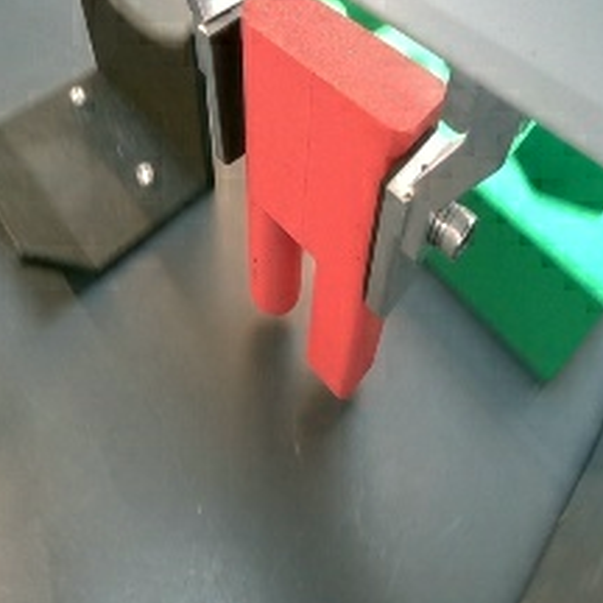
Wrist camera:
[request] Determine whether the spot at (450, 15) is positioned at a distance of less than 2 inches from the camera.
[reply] nope
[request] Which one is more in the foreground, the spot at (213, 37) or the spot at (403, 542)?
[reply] spot at (213, 37)
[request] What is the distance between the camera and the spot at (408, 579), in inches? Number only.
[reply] 6.6
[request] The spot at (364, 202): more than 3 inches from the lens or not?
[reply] yep
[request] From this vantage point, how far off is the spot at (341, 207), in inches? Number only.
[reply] 5.1
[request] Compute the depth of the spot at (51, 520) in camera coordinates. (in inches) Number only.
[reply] 6.5
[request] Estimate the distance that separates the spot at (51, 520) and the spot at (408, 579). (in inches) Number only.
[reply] 5.5
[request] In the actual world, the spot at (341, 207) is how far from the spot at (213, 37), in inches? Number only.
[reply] 2.2
